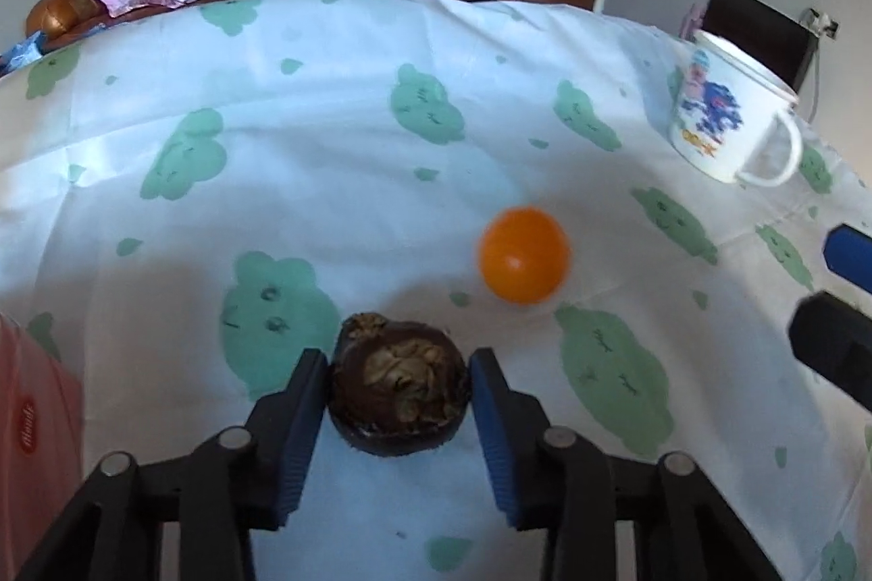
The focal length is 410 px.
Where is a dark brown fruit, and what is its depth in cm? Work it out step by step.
Location: (400, 380)
Edge pixels: (331, 374), (467, 403)
Apparent size = √((467 - 331)² + (403 - 374)²) = 139 px
Physical size ≈ 3.9 cm
Depth = focal length × physical size / apparent size = 410 × 3.9 / 139 = 11.5 cm
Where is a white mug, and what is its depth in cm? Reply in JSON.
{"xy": [730, 100], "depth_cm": 20.4}
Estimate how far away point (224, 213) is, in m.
0.179
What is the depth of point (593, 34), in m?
0.282
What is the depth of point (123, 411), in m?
0.113
